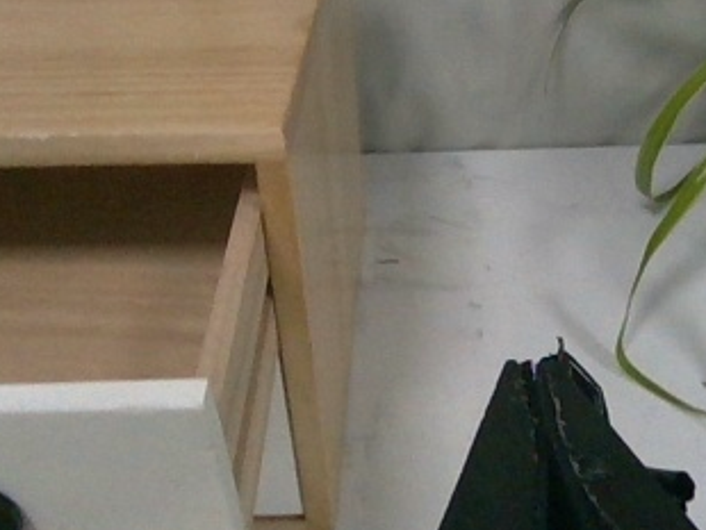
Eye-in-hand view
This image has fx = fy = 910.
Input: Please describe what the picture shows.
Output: The picture shows a wooden cabinet with an open, white-fronted drawer on a white surface, with long green leaves on the right and a black gripper at the bottom.
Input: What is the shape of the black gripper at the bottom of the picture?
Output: The black gripper is roughly triangular, tapering towards its top.
Input: Looking at this photo, what's the depth of the point at (477, 42)? Don't use digits.
Output: sixty-two centimetres
Input: How far is the point at (217, 501) located from the cabinet at pixel (35, 30)? Don't use digits.
Output: twenty-two centimetres
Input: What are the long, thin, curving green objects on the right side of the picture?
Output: They appear to be the leaves of a plant.
Input: Is the point at (46, 440) set back farther from the camera than the cabinet at pixel (35, 30)? (Y/N)
Output: N
